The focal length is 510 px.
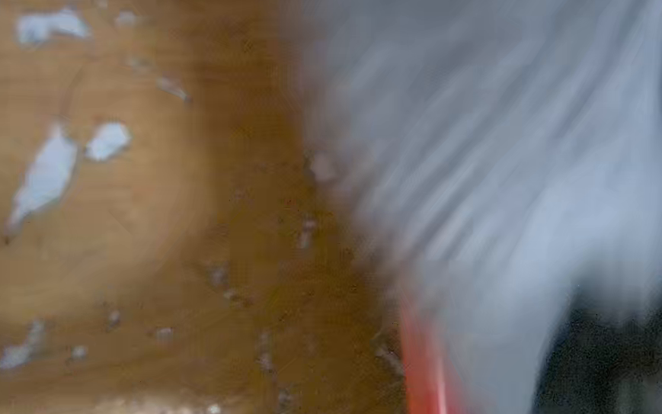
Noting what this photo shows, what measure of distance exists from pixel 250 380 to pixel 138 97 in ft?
0.17

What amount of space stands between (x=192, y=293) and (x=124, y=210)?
17 millimetres

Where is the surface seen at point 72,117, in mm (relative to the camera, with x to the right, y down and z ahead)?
(-36, -11, 89)

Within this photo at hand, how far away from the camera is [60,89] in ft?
0.29

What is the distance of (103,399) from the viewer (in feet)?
0.31

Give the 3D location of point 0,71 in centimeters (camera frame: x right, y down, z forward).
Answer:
(-4.3, -1.6, 8.5)

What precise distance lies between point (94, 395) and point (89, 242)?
24 mm

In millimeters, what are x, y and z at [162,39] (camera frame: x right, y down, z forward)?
(-25, -23, 94)

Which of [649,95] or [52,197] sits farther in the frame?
[52,197]

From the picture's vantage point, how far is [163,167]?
0.10 meters

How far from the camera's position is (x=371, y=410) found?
12.2cm

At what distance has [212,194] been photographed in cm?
10.0

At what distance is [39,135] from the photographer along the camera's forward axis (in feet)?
0.29

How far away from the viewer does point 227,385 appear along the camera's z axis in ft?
0.34

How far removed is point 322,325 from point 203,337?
0.081 ft

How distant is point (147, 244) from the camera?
9.5 cm

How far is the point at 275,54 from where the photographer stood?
10.3 centimetres
